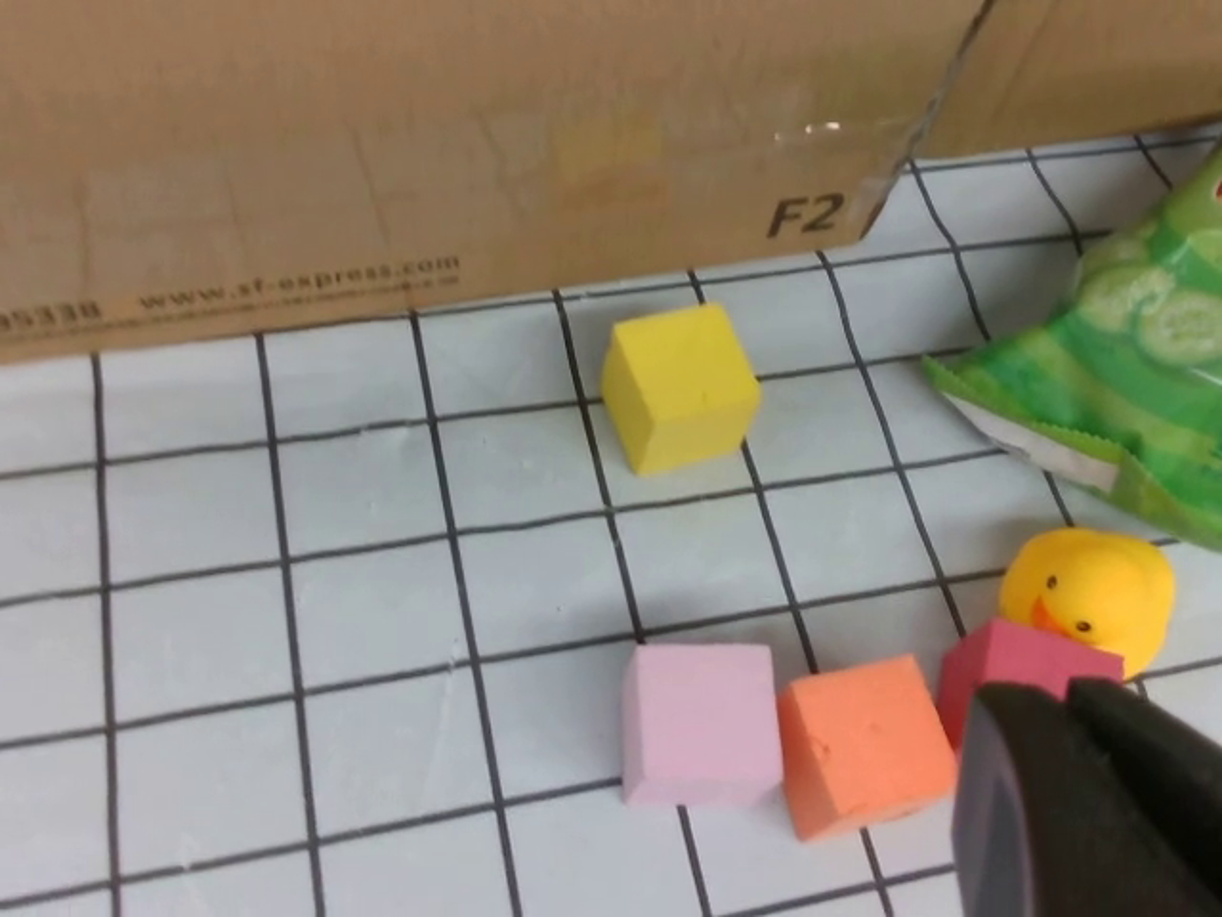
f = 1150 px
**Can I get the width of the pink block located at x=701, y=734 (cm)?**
4.1 centimetres

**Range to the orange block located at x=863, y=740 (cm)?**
30.6 centimetres

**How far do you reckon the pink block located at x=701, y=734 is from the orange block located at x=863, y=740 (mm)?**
44 millimetres

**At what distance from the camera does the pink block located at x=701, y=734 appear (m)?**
0.298 metres

